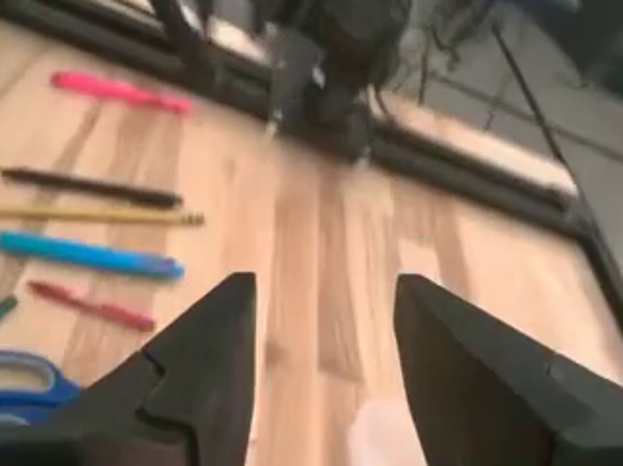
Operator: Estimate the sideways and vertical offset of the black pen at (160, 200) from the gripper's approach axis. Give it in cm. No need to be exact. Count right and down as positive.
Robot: [-10, 14]
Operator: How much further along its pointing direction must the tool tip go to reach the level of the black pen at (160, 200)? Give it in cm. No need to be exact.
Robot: 39
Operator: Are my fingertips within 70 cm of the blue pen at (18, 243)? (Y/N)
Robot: Y
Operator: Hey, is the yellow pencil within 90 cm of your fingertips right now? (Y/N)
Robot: Y
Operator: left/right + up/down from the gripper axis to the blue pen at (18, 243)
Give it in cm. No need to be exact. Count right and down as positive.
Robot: [-18, 13]
